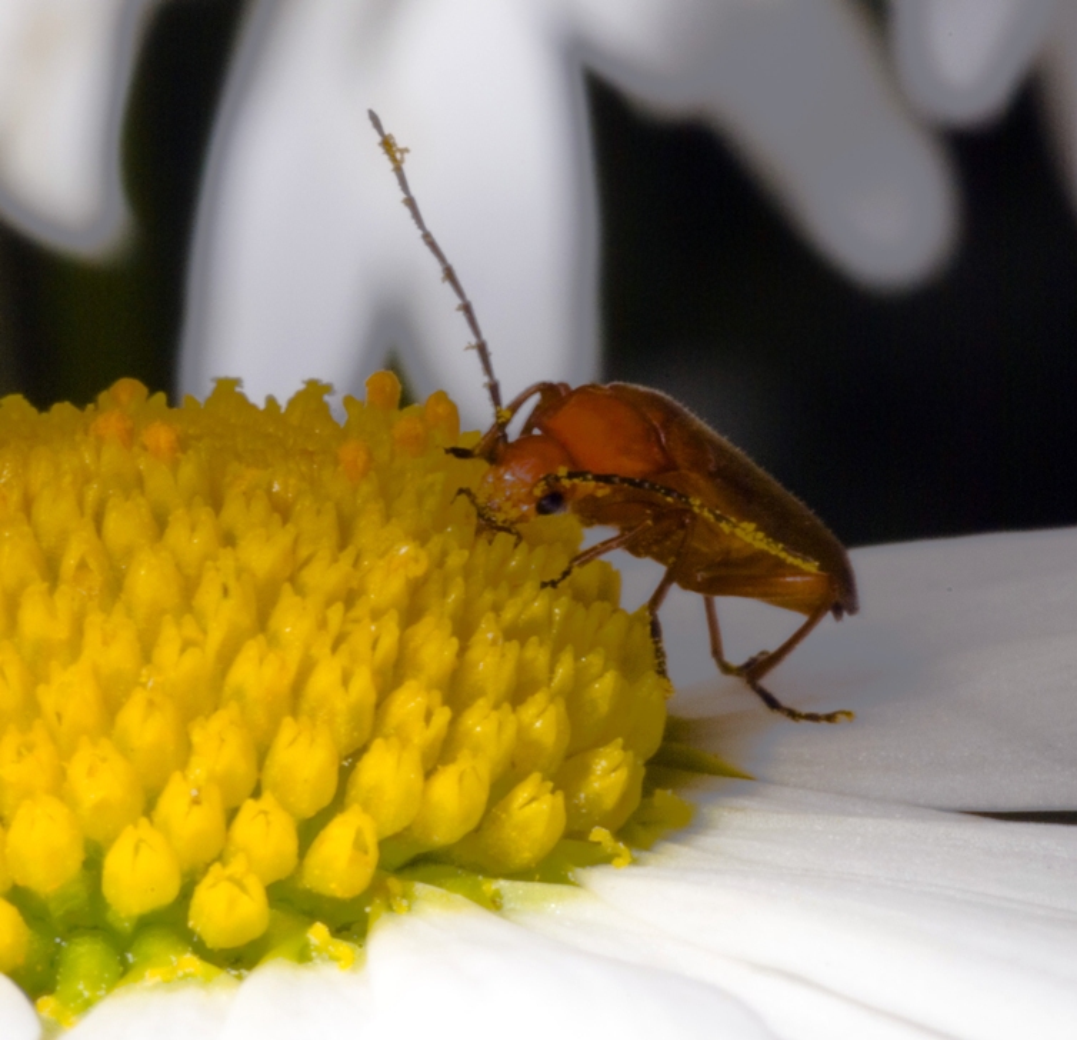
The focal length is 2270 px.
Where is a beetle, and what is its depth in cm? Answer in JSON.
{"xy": [656, 497], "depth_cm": 4.0}
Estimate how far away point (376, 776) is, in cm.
3.3
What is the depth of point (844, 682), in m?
0.047
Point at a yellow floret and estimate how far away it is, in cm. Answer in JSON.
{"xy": [302, 767], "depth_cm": 3.2}
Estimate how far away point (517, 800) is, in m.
0.034
